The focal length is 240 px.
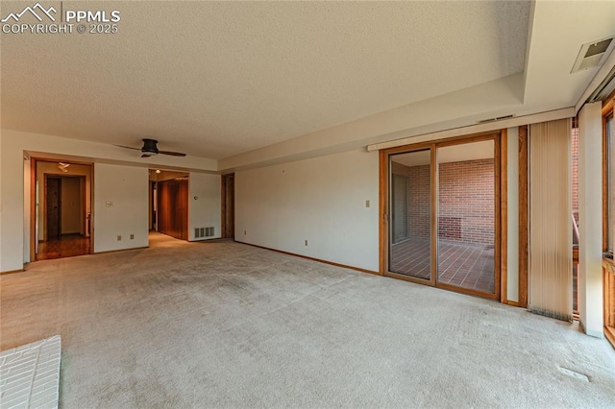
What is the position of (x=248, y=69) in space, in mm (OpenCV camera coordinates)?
(-588, -1344, 2434)

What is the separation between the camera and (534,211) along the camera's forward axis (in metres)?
2.77

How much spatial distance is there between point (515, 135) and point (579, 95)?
69cm

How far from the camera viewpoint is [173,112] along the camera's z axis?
357cm

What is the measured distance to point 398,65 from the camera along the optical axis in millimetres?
2365

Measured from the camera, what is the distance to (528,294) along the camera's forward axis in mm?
2785

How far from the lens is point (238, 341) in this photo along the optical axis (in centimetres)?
217

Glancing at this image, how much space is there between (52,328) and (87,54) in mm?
2599

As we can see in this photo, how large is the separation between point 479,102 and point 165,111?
4044mm

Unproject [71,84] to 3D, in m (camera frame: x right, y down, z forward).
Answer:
(-2.59, -1.31, 2.68)

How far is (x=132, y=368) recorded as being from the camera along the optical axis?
70.9 inches

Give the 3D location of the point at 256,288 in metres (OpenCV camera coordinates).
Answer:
(-0.74, 1.21, 3.51)

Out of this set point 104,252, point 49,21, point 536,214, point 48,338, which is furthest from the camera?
point 104,252

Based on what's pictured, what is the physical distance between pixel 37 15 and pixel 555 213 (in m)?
4.89

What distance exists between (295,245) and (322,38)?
4476mm

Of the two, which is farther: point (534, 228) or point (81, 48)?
point (534, 228)

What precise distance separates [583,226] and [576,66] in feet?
4.95

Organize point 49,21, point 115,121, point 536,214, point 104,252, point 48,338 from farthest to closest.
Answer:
point 104,252 → point 115,121 → point 536,214 → point 48,338 → point 49,21

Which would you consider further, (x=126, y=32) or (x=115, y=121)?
(x=115, y=121)

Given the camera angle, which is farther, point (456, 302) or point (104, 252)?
point (104, 252)

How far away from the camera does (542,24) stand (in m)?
1.43

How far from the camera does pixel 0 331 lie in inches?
92.0

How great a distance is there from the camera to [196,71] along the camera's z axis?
2463 mm
